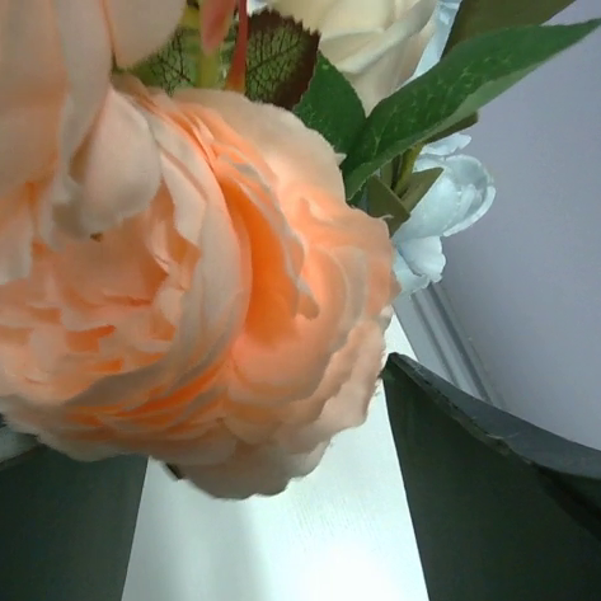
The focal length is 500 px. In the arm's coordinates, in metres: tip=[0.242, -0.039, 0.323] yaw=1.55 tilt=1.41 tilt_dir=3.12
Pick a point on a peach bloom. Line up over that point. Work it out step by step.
Peach bloom: at (107, 346)
Going straight down, the gripper lands at: (269, 510)
Error right in the picture ≈ -0.022 m
Error up in the picture ≈ -0.030 m (measured parallel to the ground, though from here the point appears above the landing spot)
Picture right, in the arm's axes = (cos(yaw), sin(yaw)) = (cos(1.55), sin(1.55)) = (0.021, 1.000)
Picture up, in the arm's axes = (-sin(yaw), cos(yaw)) = (-1.000, 0.021)
Move = error right * picture right + error up * picture up = -0.022 * (0.021, 1.000) + (-0.030) * (-1.000, 0.021) = (0.030, -0.023) m
Target = tip + move = (0.242, -0.039) + (0.030, -0.023) = (0.272, -0.062) m
Distance to move = sqrt(0.030^2 + (-0.023)^2) = 0.038 m
Lined up before moving (within 0.02 m)? 0.038 >= 0.02, so no
